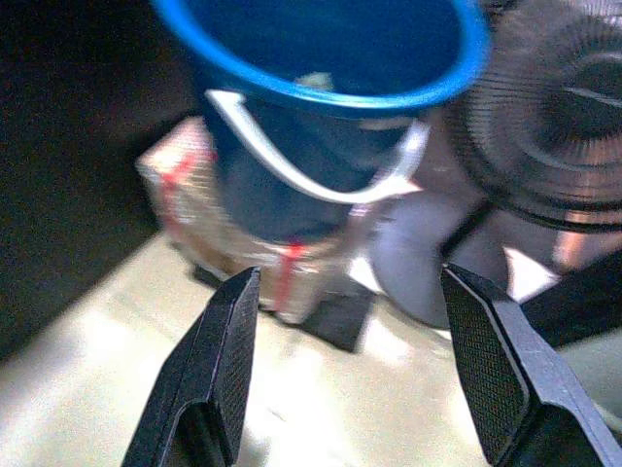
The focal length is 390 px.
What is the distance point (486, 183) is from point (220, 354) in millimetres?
538

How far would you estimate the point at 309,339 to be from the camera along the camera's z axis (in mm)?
776

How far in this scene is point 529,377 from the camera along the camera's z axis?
0.068 m

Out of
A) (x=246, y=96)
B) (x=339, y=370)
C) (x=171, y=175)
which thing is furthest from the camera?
(x=339, y=370)

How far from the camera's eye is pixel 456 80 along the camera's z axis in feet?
1.120

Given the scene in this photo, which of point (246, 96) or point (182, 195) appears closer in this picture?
point (246, 96)

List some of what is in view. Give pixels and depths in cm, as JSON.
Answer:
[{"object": "white handle", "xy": [308, 185], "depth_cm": 36.9}]

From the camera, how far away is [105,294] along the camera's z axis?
742 mm

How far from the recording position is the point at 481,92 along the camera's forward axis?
0.502 metres

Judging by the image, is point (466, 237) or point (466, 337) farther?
point (466, 237)

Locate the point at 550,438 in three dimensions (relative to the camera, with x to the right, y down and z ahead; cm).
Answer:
(4.1, 3.5, 6.7)

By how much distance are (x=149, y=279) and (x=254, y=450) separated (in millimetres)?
372

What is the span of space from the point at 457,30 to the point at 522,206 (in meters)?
0.256

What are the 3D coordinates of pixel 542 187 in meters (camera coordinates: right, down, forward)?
(0.305, -0.057, 0.514)

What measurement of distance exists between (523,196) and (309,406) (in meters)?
0.500

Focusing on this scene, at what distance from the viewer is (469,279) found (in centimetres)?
9.8

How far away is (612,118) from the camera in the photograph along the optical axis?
1.429 feet

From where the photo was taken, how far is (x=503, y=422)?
2.91 inches
